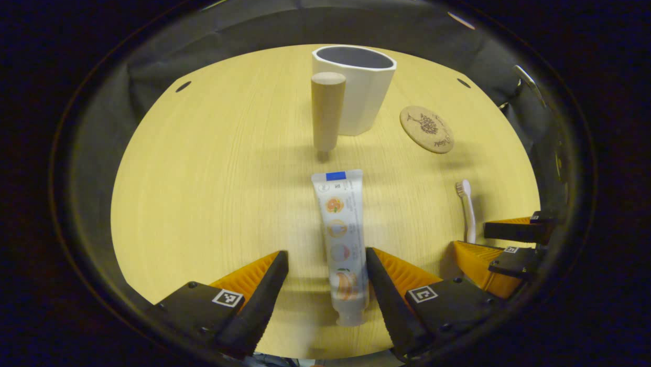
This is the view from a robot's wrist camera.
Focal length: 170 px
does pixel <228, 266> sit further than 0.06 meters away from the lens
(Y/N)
Y
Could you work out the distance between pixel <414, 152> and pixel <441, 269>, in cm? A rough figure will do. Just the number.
18
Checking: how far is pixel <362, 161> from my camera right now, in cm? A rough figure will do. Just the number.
20
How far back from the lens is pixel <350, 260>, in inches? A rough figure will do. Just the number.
5
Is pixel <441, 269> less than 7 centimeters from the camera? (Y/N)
N
